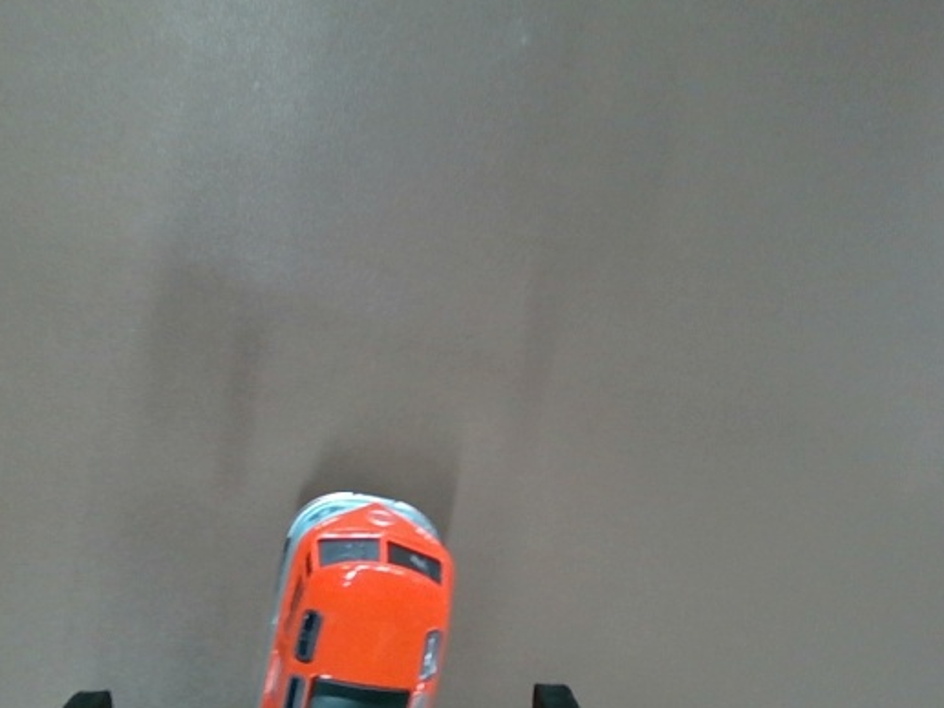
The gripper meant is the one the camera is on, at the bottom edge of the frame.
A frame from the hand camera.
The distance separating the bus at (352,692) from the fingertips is 2 cm.
